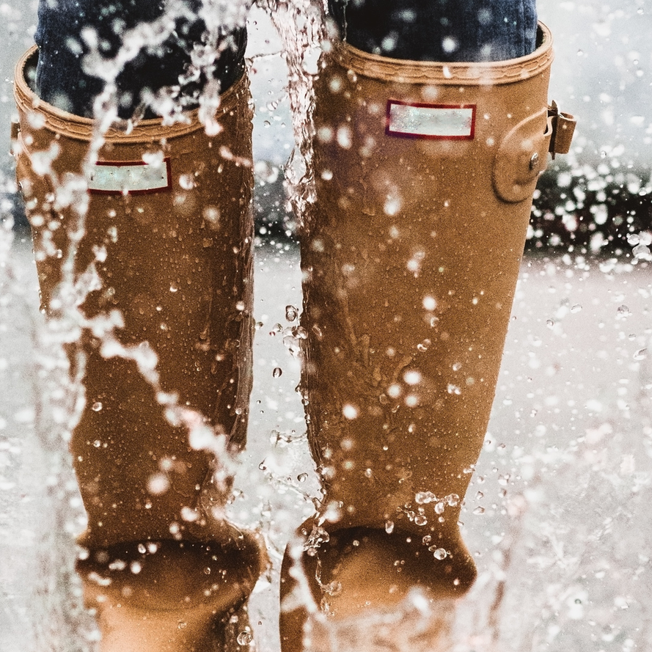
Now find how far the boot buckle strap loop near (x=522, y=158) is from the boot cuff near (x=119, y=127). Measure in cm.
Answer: approximately 21.8 cm
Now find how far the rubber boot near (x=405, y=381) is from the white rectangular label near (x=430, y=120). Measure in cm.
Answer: approximately 14.6 cm
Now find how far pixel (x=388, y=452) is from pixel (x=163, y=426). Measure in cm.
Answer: approximately 13.0 cm
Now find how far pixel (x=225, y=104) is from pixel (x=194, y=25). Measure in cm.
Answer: approximately 5.7 cm
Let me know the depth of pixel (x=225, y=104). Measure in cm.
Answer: approximately 107.1 cm
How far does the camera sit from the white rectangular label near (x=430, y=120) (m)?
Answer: approximately 1.030 m
